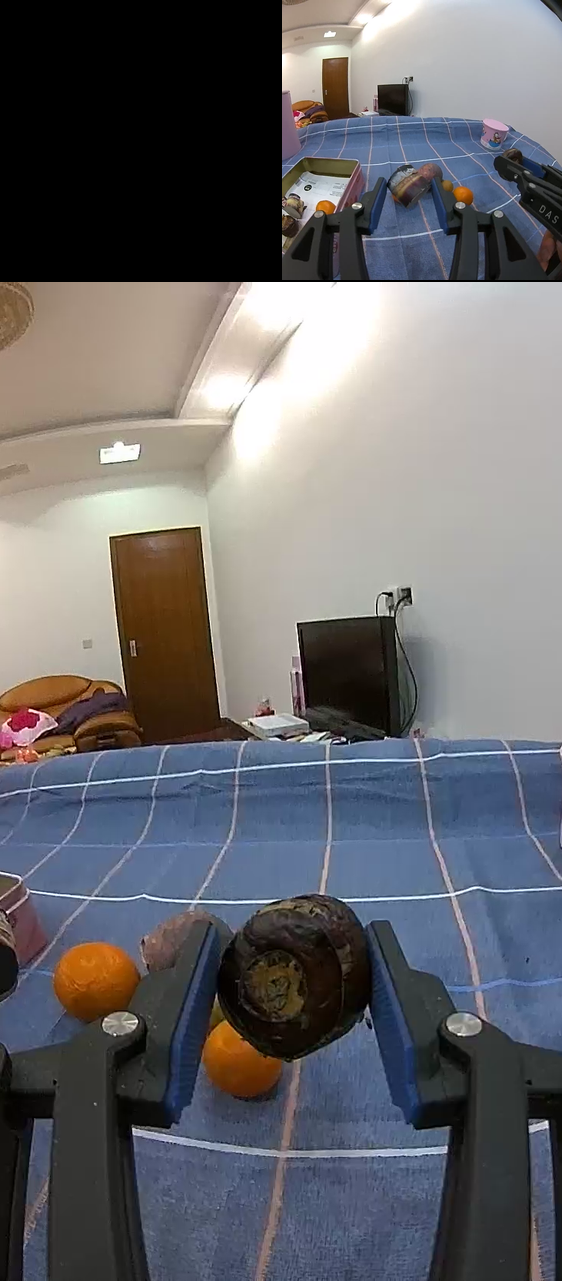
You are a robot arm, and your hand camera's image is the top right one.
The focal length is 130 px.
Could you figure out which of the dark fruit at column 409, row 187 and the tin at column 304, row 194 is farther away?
tin
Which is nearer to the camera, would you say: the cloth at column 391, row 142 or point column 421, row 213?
point column 421, row 213
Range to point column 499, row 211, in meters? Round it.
0.06
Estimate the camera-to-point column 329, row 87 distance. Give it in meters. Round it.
3.12
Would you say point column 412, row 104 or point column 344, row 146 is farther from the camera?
point column 412, row 104
